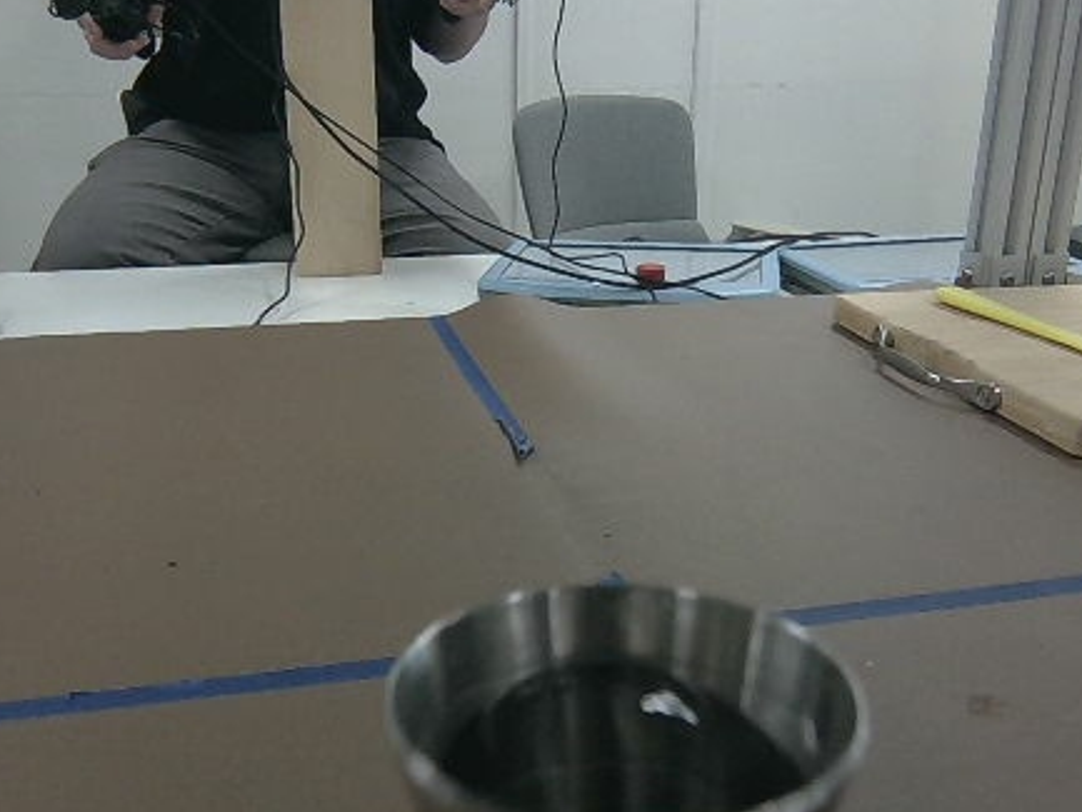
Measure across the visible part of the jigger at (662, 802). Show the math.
Physical size ≈ 5.8 cm
Edges: (416, 802), (835, 802)
Size in the image = 835 − 416 = 419 px
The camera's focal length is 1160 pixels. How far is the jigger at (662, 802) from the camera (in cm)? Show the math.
Depth = focal length × physical size ÷ size in the image = 1160 × 5.8 ÷ 419 = 16.1 cm
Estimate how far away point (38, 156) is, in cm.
233.9
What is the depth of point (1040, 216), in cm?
73.6
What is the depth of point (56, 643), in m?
0.355
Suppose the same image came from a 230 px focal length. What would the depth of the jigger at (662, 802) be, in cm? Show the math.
Depth = focal length × physical size ÷ size in the image = 230 × 5.8 ÷ 419 = 3.2 cm
